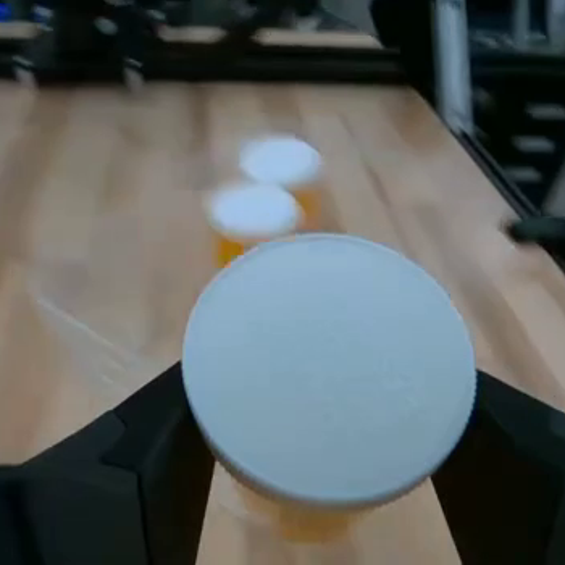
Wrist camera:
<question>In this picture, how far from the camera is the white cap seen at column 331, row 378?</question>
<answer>3.1 in</answer>
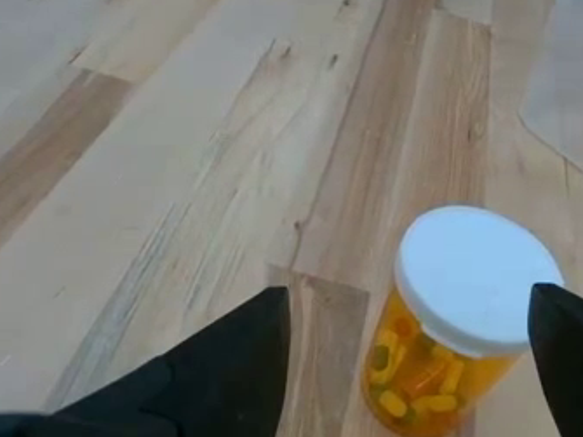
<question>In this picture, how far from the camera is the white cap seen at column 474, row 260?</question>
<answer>6.1 in</answer>
